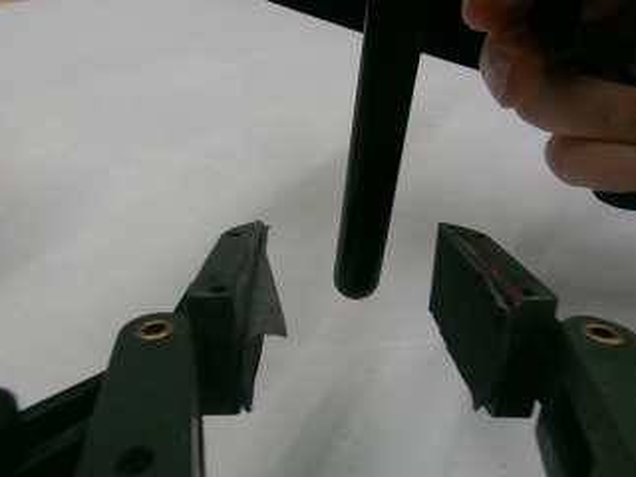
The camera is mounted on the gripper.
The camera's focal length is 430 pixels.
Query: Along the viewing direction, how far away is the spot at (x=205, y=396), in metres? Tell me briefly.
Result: Measured from the camera, the spot at (x=205, y=396) is 0.072 metres away.
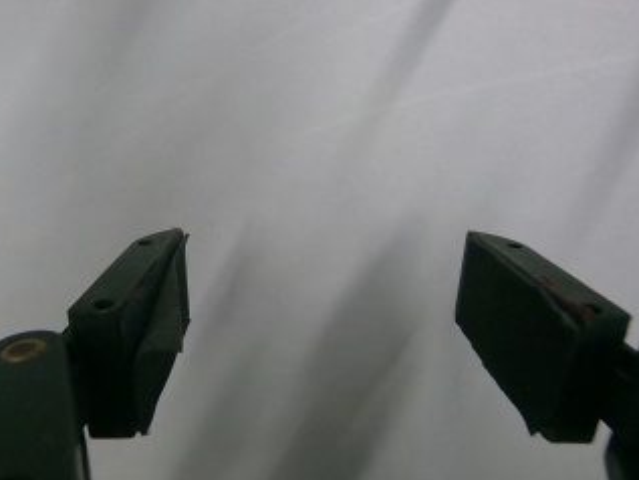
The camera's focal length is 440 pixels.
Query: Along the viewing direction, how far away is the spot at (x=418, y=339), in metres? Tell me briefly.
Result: Measured from the camera, the spot at (x=418, y=339) is 0.123 metres away.
